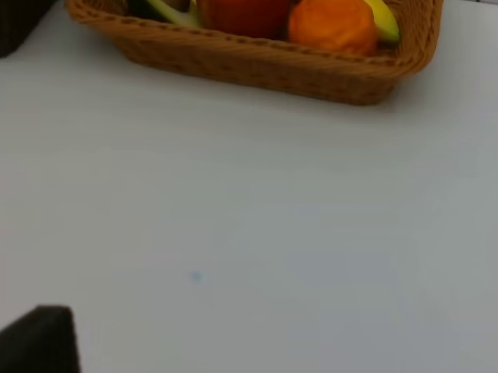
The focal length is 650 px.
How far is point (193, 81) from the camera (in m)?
0.571
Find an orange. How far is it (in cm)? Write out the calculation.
Location: (333, 21)
Opposite edges: (291, 14), (376, 27)
Size in pixels = sqrt((376 - 291)^2 + (27 - 14)^2) = 86 px
Real size: about 7.0 cm
Depth = focal length * real size / size in pixels = 650 * 7.0 / 86 = 52.9 cm
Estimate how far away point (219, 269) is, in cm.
44.2
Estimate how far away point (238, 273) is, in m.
0.441
